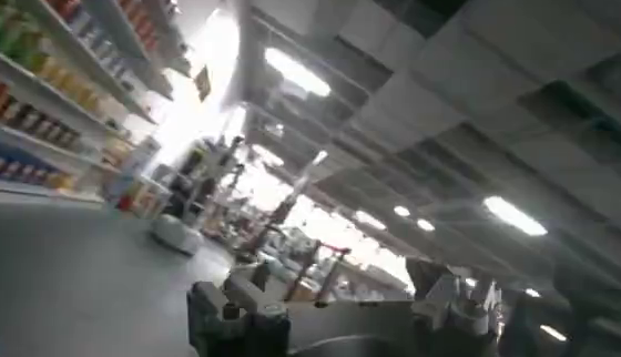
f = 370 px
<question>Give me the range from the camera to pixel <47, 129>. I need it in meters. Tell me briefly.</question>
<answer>Along the camera's viewing axis, pixel <47, 129> is 2.73 meters out.</answer>
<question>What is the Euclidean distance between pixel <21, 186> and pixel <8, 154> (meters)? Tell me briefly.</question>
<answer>A straight line from pixel <21, 186> to pixel <8, 154> would be 0.39 meters long.</answer>
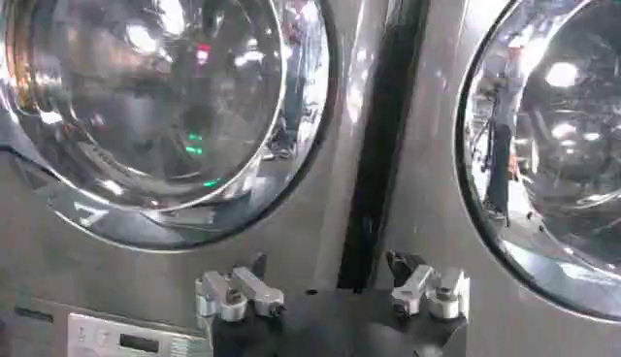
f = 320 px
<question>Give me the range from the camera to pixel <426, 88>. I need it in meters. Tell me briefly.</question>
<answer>Along the camera's viewing axis, pixel <426, 88> is 0.54 meters out.</answer>
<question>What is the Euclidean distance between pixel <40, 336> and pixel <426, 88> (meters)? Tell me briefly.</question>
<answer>A straight line from pixel <40, 336> to pixel <426, 88> would be 0.85 meters long.</answer>
